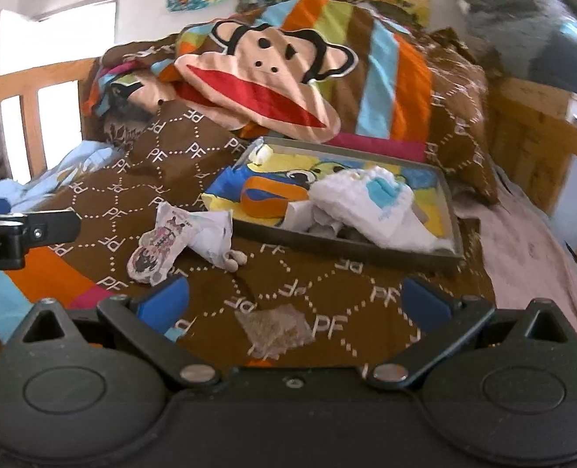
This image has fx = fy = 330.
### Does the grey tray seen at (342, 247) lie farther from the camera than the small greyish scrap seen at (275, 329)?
Yes

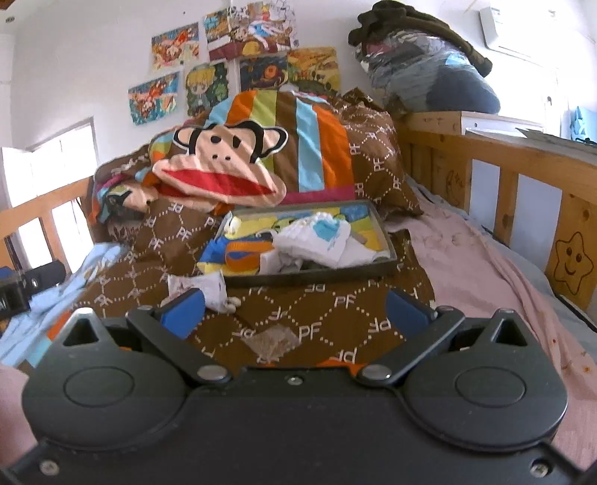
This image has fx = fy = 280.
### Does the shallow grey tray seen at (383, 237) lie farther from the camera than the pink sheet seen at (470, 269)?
Yes

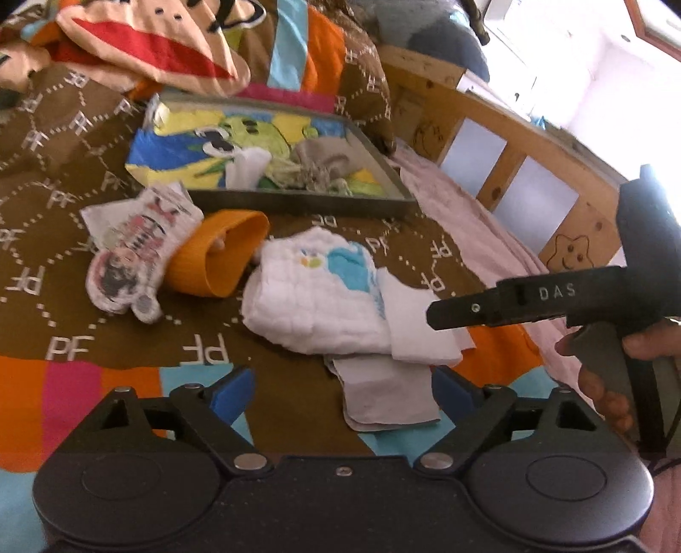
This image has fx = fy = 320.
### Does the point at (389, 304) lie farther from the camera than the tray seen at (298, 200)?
No

